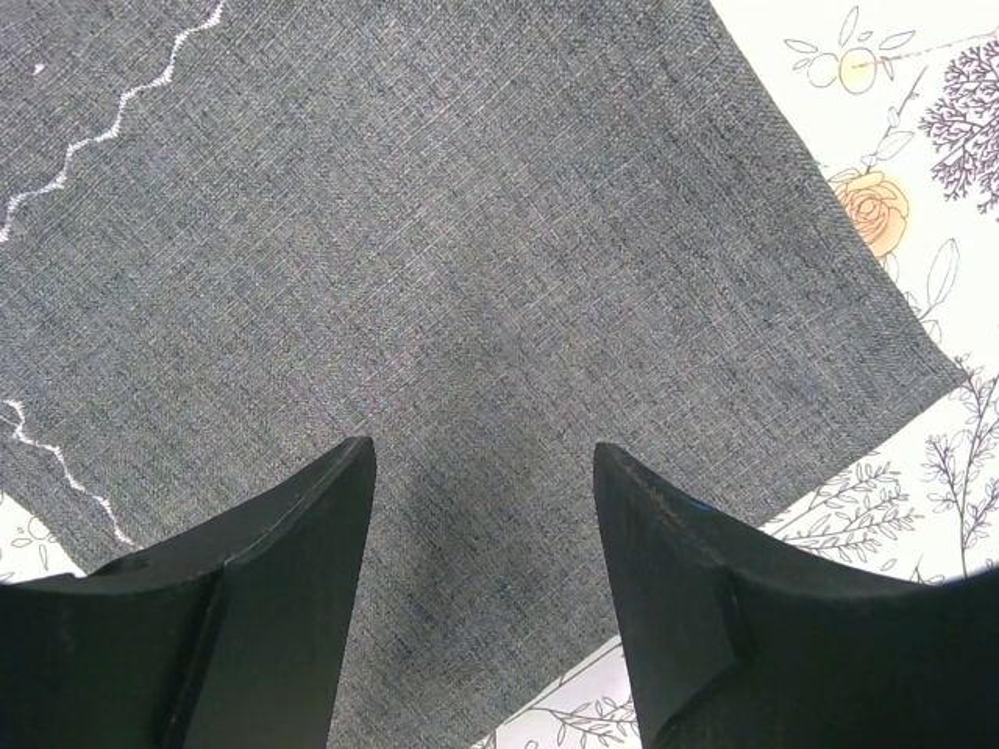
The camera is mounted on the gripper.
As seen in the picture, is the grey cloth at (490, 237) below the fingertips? No.
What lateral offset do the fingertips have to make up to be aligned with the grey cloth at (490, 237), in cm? Right: 0.2 cm.
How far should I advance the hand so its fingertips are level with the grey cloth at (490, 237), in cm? 6.7 cm.
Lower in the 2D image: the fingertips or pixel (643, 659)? Pixel (643, 659).
